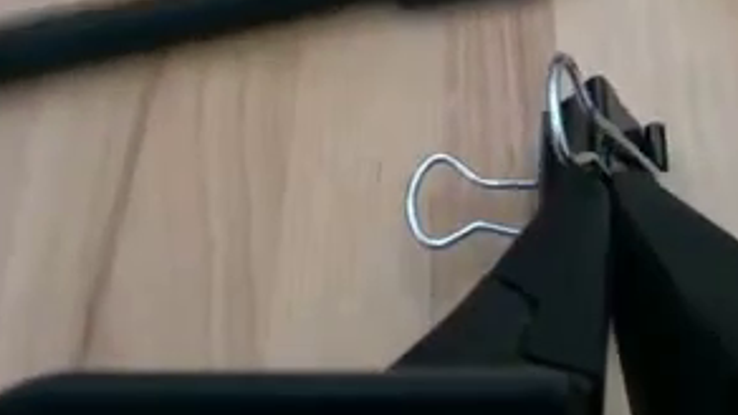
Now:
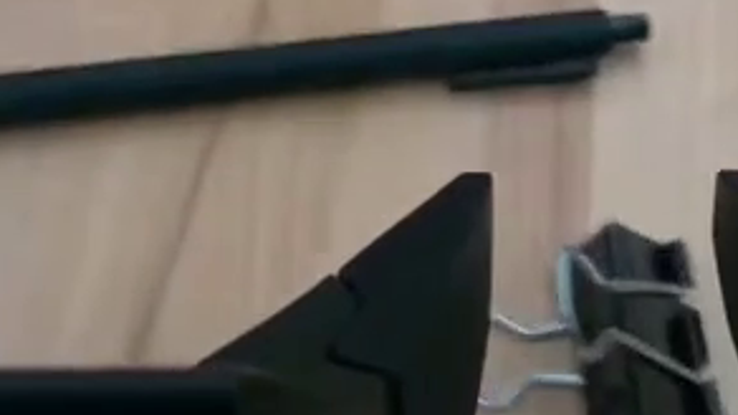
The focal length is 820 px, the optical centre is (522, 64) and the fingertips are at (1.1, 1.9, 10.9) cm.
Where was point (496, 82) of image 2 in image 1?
out of view
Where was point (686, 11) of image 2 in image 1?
out of view
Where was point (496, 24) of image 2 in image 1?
out of view
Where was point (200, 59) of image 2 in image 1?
[125, 4]
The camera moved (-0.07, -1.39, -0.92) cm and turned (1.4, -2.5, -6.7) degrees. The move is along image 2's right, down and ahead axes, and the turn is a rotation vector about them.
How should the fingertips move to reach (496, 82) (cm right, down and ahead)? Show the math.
Same point in image 1: out of view, so can't triangulate
Depth ≈ 16.3 cm
Right of the camera = (x - centre x) * depth / focal length = (496 - 522) * 16.3 / 820 = -0.5 cm
Down from the camera = (y - centre y) * depth / focal length = (82 - 64) * 16.3 / 820 = 0.4 cm
From the fingertips = (right, down, depth) - fingertips = (-0.5, 0.4, 16.3) - (1.1, 1.9, 10.9) = (-1.6, -1.5, 5.4) cm
Between the fingers? no
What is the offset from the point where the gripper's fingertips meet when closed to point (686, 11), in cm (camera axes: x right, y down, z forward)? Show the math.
Same point in image 1: out of view, so can't triangulate
Depth ≈ 18.0 cm
Right of the camera = (x - centre x) * depth / focal length = (686 - 522) * 18.0 / 820 = 3.6 cm
Down from the camera = (y - centre y) * depth / focal length = (11 - 64) * 18.0 / 820 = -1.2 cm
From the fingertips = (right, down, depth) - fingertips = (3.6, -1.2, 18.0) - (1.1, 1.9, 10.9) = (2.5, -3.1, 7.1) cm
Between the fingers? no
